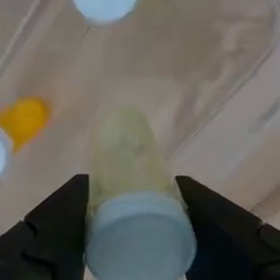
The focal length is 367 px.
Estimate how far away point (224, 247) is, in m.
0.071
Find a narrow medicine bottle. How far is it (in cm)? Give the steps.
Position in the image: (129, 203)
Edge pixels: (89, 201), (183, 201)
Size in the image = 183 - 89 = 94 px
Actual size ~ 2.2 cm
Depth = focal length * actual size / size in the image = 367 * 2.2 / 94 = 8.6 cm
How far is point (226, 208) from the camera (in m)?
0.082
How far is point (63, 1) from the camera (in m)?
0.203
